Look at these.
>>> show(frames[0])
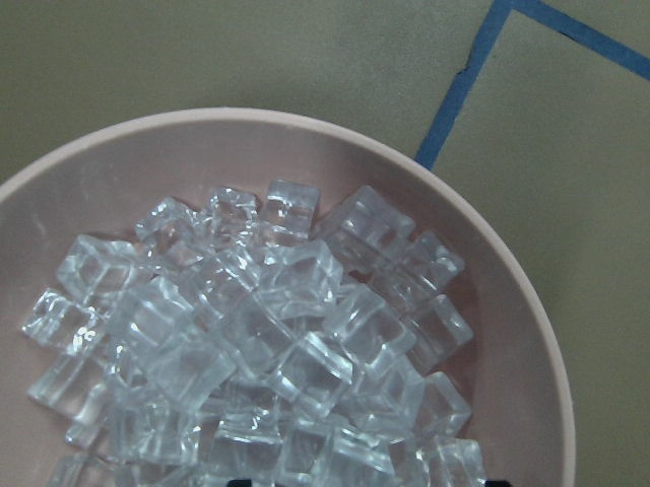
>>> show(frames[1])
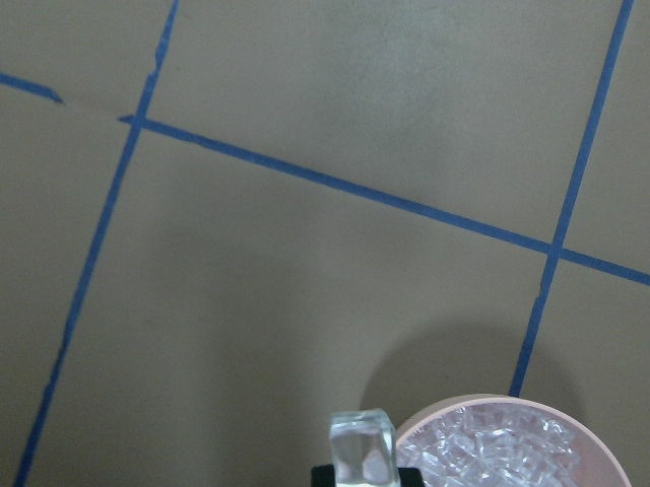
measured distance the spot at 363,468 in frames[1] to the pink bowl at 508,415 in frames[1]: 25.6 centimeters
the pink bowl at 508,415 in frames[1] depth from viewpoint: 37.1 centimeters
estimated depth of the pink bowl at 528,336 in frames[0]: 14.6 centimeters
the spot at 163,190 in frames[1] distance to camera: 43.5 centimeters
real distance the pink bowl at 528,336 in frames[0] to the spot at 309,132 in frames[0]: 9.2 centimeters
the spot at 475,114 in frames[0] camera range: 23.6 centimeters
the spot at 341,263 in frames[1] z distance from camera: 43.3 centimeters
